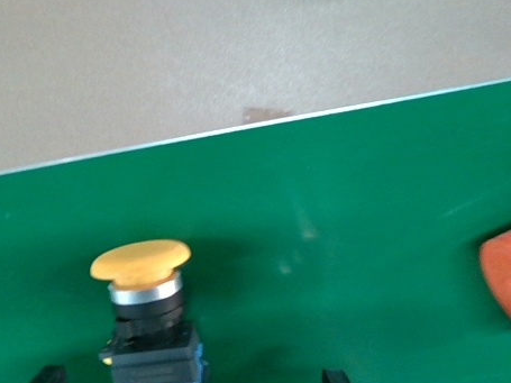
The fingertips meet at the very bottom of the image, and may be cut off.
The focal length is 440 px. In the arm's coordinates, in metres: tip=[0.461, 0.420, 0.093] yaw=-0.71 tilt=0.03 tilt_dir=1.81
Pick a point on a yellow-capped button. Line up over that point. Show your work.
Yellow-capped button: pixel (151, 344)
Where the gripper would land: (198, 378)
Gap right in the picture ≈ -0.018 m
Gap up in the picture ≈ 0.012 m
Picture right, in the arm's axes = (cos(yaw), sin(yaw)) = (cos(-0.71), sin(-0.71)) = (0.758, -0.652)
Picture up, in the arm's axes = (-sin(yaw), cos(yaw)) = (0.652, 0.758)
Move = gap right × picture right + gap up × picture up = -0.018 × (0.758, -0.652) + 0.012 × (0.652, 0.758) = (-0.006, 0.021) m
Target = tip + move = (0.461, 0.420) + (-0.006, 0.021) = (0.455, 0.441) m
Length of the move = √((-0.006)² + 0.021²) = 0.022 m
Already lined up (within 0.02 m)? 0.022 ≥ 0.02, so no
